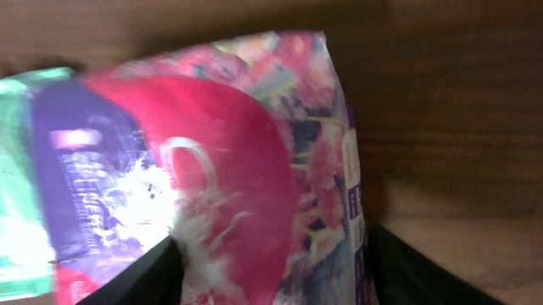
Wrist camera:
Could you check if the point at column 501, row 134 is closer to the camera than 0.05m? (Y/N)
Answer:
N
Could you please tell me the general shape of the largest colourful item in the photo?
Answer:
It is roughly rectangular, with slightly soft edges.
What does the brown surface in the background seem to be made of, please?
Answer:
It seems to be made of wood, as it has a dark, streaky grain.
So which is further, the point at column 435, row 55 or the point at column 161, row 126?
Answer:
The point at column 435, row 55, by depth.
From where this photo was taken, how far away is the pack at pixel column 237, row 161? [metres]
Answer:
It's about 0.074m away.
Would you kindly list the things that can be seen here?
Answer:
A pink and purple floral packet, a pale green shiny item, dark gripper tips, a brown wooden-looking surface
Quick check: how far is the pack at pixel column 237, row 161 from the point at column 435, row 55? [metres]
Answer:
Estimated: 0.095m.
